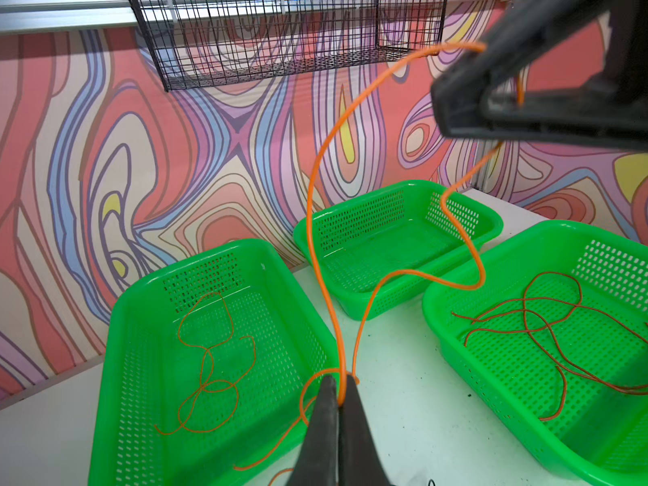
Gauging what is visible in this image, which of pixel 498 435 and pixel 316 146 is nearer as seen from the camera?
pixel 498 435

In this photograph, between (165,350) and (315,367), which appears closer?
(315,367)

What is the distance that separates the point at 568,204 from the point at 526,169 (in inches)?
5.13

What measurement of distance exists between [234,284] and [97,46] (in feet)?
1.300

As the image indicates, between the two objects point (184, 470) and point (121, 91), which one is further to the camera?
point (121, 91)

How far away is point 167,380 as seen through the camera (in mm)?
437

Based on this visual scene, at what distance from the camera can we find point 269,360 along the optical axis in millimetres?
447

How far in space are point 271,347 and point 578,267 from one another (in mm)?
569

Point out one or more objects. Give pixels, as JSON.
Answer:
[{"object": "dark red cables", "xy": [554, 320]}, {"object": "orange cable", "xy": [310, 219]}]

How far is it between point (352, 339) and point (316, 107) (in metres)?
0.412

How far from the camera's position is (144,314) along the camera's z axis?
0.485m

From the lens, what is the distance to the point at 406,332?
45.9 centimetres

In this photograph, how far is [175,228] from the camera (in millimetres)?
501

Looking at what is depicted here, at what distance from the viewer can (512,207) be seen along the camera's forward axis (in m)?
0.704

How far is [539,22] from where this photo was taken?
0.069 meters

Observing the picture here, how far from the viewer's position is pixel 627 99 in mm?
85

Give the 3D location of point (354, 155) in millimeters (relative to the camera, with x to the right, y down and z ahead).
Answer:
(70, -186, 614)

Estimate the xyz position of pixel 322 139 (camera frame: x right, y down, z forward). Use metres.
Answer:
(-0.001, -0.201, 0.562)
